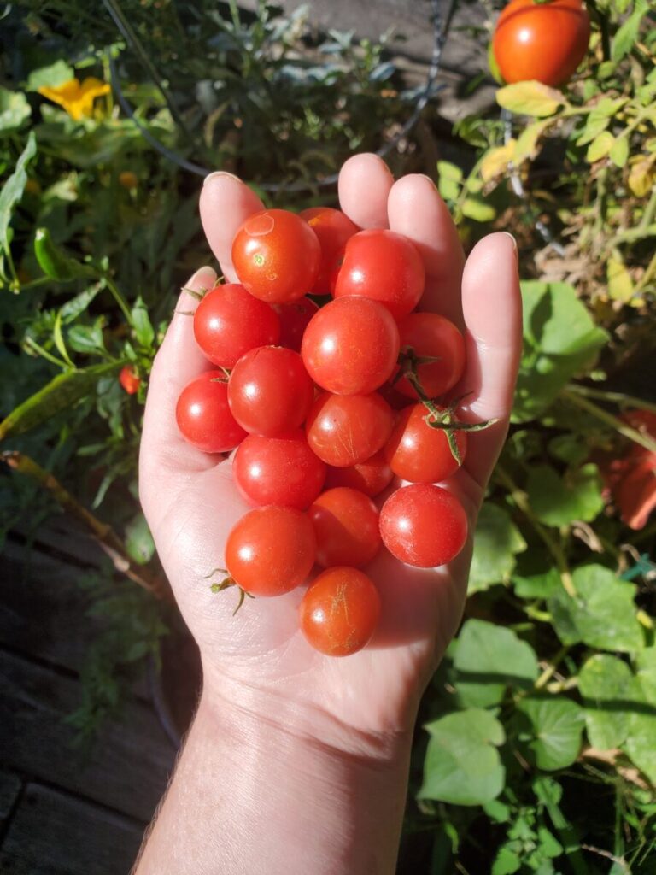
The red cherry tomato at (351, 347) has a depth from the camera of 30.4 cm.
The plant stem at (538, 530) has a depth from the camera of 43.2 cm.
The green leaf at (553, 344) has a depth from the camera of 40.4 cm.
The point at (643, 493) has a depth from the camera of 43.1 cm.
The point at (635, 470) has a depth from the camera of 44.3 cm.
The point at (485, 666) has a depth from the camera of 40.2 cm.
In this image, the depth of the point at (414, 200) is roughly 34.7 cm.
